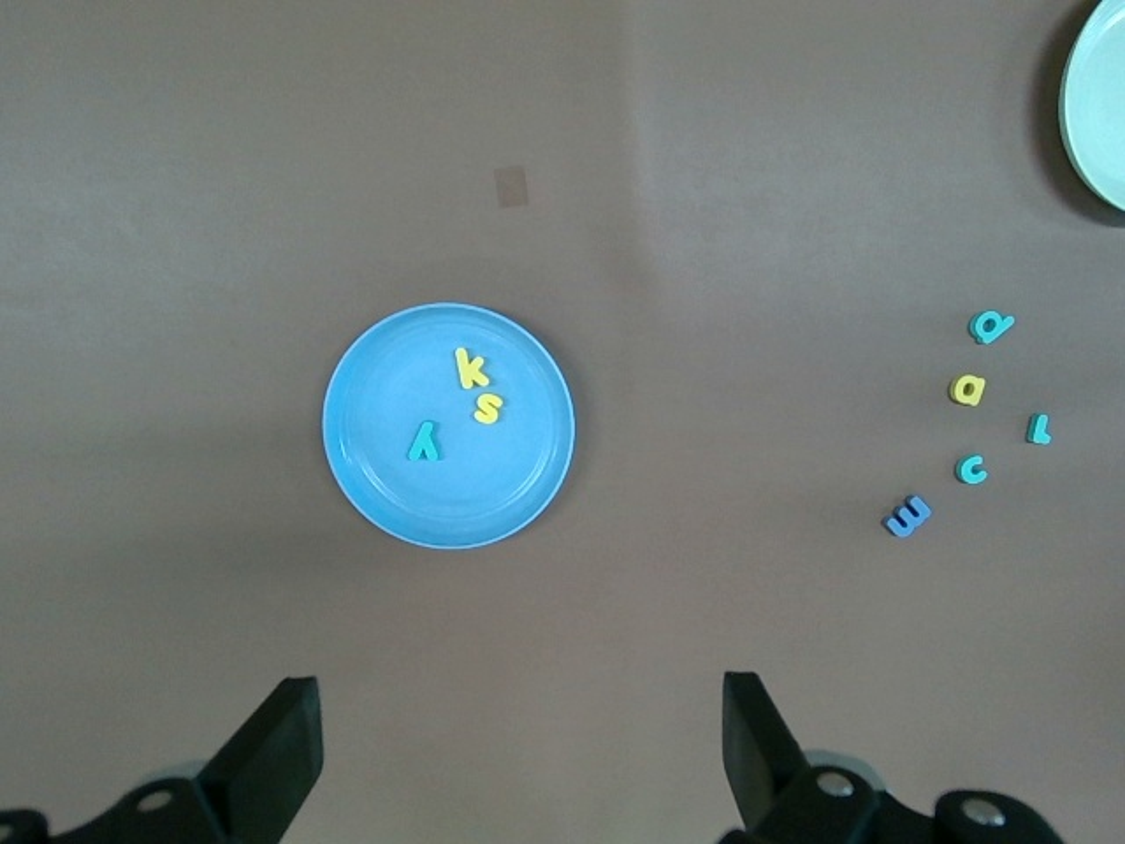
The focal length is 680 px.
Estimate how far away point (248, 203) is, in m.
0.521
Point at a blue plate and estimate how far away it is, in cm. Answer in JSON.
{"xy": [450, 466], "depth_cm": 56.3}
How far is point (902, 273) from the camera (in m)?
0.562
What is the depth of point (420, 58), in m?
0.509
